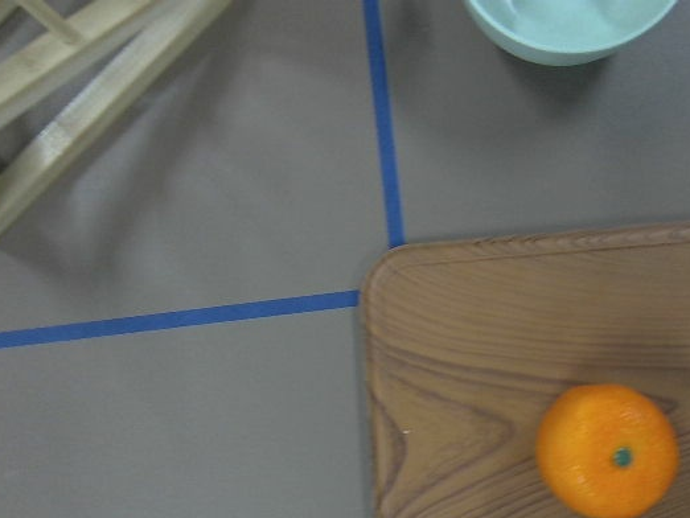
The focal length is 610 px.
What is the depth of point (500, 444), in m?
0.363
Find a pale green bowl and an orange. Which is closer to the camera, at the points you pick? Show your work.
Pale green bowl: pixel (545, 32), depth ≈ 38.0 cm
Orange: pixel (607, 448), depth ≈ 31.2 cm
Depths: 31.2 < 38.0
Answer: orange
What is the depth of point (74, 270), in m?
0.386
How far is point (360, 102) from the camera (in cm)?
38.8
